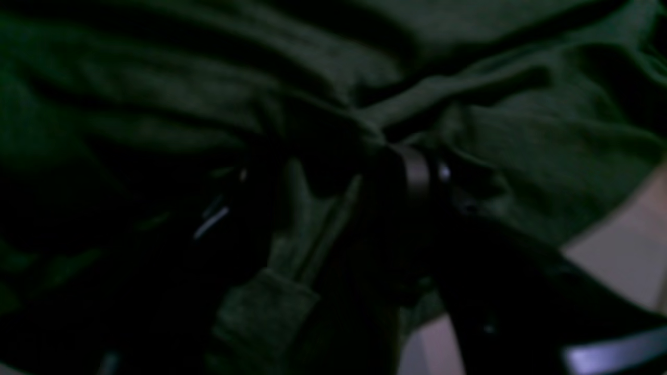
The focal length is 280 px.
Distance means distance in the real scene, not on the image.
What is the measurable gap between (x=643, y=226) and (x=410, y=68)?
14.8 centimetres

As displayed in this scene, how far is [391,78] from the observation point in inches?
5.13

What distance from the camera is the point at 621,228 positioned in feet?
0.465

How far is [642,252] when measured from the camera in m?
0.144

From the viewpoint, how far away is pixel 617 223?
0.141m

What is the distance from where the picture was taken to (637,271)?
14.2 centimetres

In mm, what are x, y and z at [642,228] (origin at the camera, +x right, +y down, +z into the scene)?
(159, 20, 145)

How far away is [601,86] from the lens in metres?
0.147

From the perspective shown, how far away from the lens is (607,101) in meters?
0.147

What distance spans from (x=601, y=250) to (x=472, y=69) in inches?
4.29

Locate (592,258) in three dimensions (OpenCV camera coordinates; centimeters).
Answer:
(12.2, 3.2, 13.4)

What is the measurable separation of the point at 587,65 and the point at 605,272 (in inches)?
4.19

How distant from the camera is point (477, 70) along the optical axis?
13.8cm

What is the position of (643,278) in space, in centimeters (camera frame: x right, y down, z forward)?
(15.7, 4.5, 14.2)

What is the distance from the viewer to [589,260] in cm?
13.3
